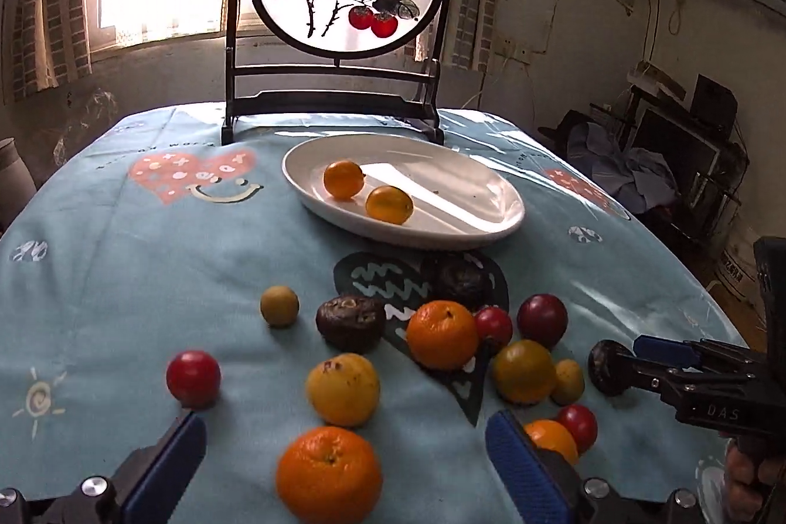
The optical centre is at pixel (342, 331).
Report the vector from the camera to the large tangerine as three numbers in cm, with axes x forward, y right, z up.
13.0, -0.6, -6.5
